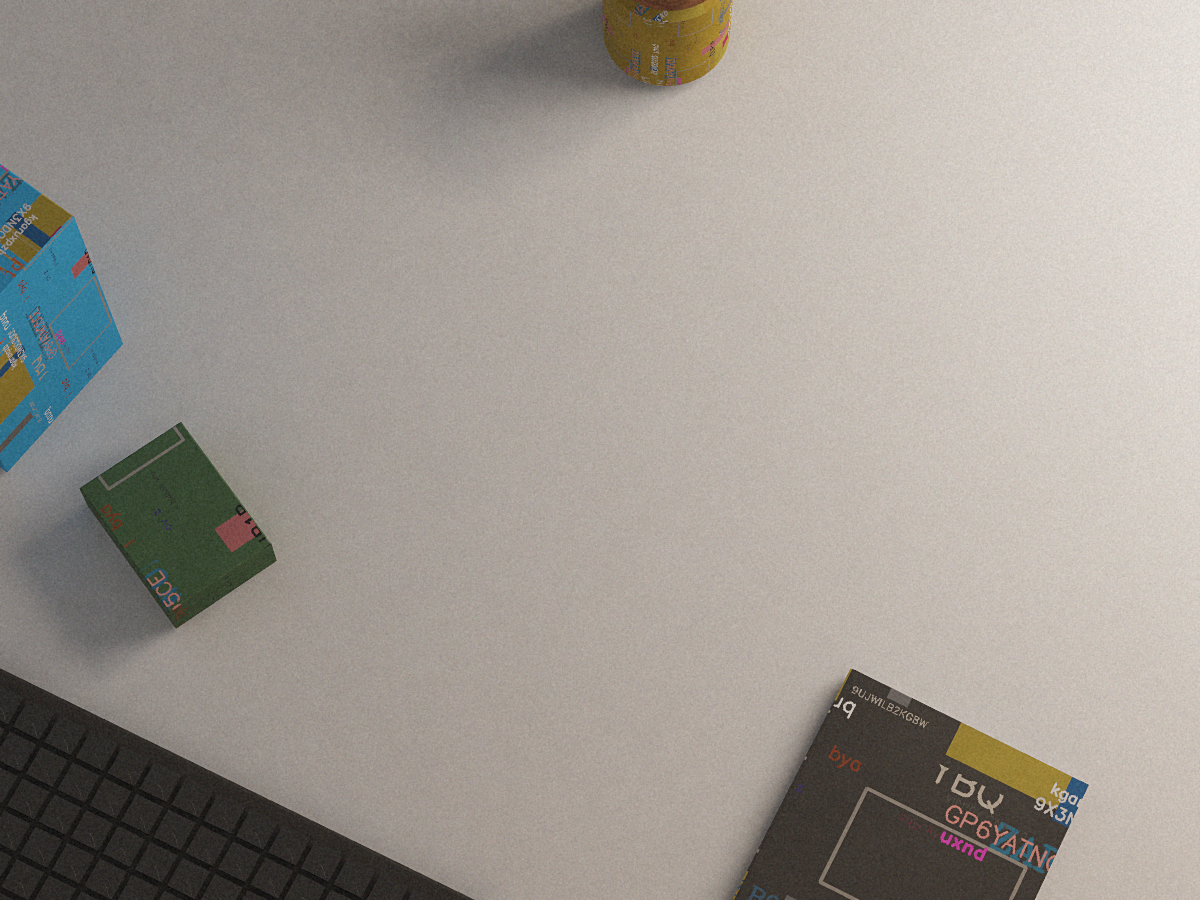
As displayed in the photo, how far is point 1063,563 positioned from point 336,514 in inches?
15.55

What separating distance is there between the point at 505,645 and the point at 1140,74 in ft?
1.652

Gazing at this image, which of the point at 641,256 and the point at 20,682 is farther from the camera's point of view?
the point at 641,256

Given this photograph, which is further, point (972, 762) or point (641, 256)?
point (641, 256)

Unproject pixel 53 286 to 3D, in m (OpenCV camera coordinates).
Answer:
(-0.282, -0.084, 1.455)

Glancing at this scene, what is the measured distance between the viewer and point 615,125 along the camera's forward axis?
1625mm

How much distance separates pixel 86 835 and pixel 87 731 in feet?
0.186

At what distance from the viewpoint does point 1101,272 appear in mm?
1590

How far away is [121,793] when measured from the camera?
1.459 m

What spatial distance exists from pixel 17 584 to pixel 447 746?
0.822 feet

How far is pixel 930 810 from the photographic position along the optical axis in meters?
1.460

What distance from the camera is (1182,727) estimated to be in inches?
58.65

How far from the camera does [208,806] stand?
4.789 ft

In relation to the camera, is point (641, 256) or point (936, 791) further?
point (641, 256)

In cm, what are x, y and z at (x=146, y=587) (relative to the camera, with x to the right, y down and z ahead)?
(-24.4, 7.4, 151.7)

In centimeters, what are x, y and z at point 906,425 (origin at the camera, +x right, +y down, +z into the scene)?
(16.9, -1.4, 155.5)

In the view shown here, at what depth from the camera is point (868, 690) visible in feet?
4.871

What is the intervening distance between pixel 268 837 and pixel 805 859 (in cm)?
27.6

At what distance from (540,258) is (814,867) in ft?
1.252

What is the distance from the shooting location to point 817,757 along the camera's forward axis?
4.826 ft

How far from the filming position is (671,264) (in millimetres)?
1592
